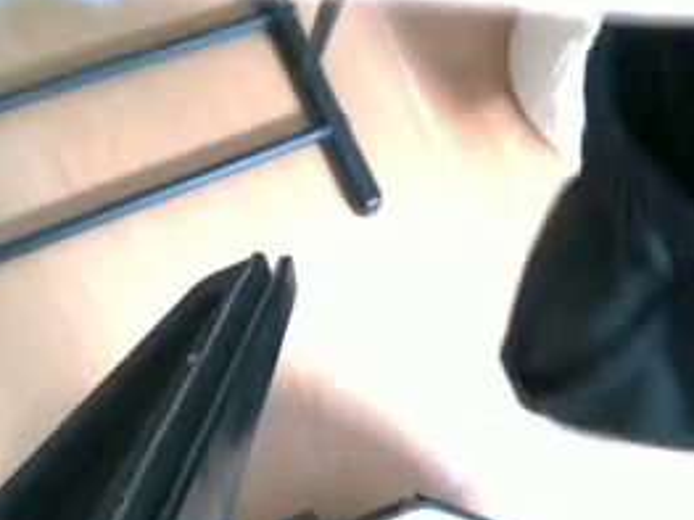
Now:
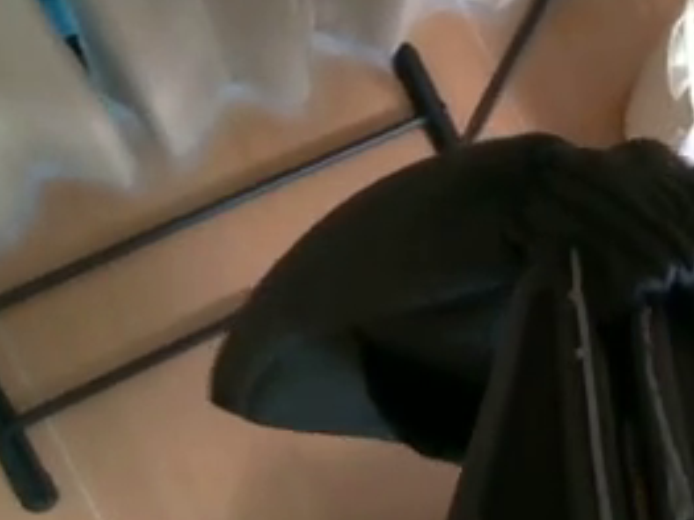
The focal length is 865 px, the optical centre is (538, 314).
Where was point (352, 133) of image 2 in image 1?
[174, 30]
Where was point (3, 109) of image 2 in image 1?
out of view
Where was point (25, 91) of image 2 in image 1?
out of view
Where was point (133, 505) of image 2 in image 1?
out of view
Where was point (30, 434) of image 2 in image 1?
out of view
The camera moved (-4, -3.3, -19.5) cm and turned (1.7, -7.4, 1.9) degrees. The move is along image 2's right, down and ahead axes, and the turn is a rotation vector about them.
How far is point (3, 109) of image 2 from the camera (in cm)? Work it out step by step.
In image 1: out of view, so can't triangulate
Estimated depth ≈ 96.3 cm
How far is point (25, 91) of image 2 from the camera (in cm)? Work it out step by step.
In image 1: out of view, so can't triangulate
Estimated depth ≈ 94.5 cm
